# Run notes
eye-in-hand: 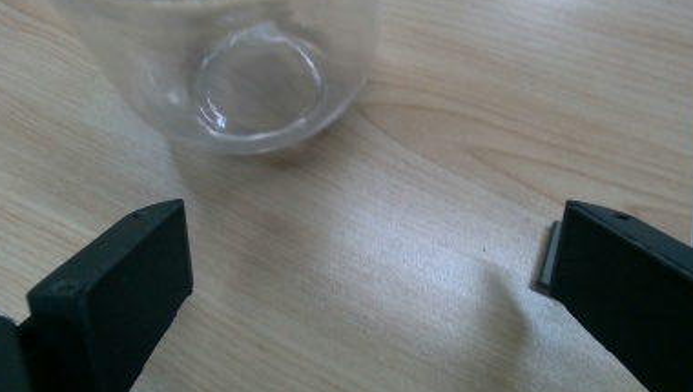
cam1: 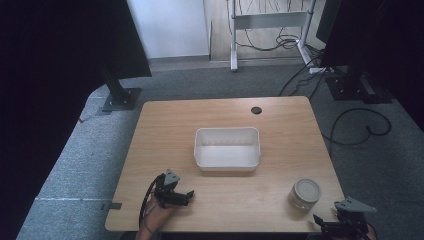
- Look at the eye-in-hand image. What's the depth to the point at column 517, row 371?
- The camera sees the point at column 517, row 371 at a depth of 10.6 centimeters.
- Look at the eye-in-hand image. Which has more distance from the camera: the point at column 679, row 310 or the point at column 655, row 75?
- Of the pair the point at column 655, row 75 and the point at column 679, row 310, the one farther out is the point at column 655, row 75.
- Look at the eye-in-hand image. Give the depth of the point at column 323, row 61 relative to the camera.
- The point at column 323, row 61 lies at roughly 14.8 centimeters from the camera.
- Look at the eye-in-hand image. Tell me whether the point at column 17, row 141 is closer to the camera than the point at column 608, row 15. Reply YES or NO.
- YES
